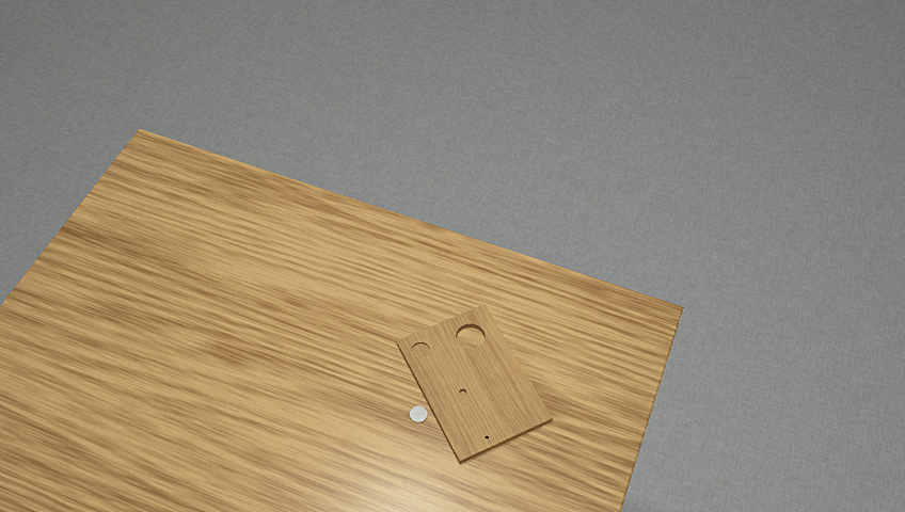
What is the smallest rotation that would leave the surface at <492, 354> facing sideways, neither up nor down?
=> Roughly 90°
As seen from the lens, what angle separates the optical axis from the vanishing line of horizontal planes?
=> Roughly 55°
